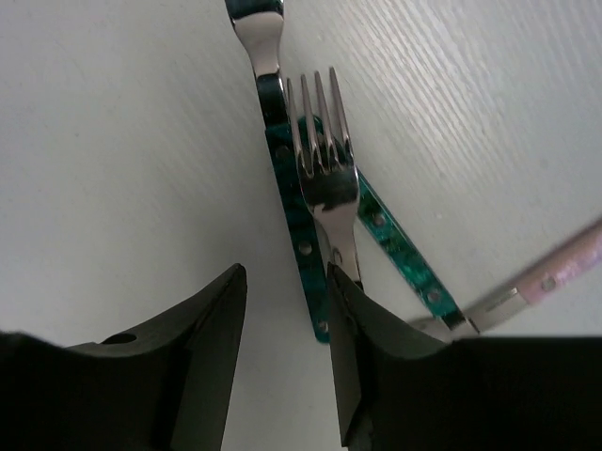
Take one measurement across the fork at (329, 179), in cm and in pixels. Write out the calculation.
True size ≈ 2.3 cm
Edges: (301, 186), (358, 174)
Size in pixels = √((358 - 301)² + (186 - 174)²) = 58 px
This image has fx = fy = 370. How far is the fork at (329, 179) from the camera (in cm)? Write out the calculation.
Depth = focal length × true size / size in pixels = 370 × 2.3 / 58 = 14.7 cm
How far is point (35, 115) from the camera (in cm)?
17.7
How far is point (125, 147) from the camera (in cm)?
17.8
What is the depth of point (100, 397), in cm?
4.8
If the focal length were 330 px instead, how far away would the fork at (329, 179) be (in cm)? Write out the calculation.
Depth = focal length × true size / size in pixels = 330 × 2.3 / 58 = 13.1 cm
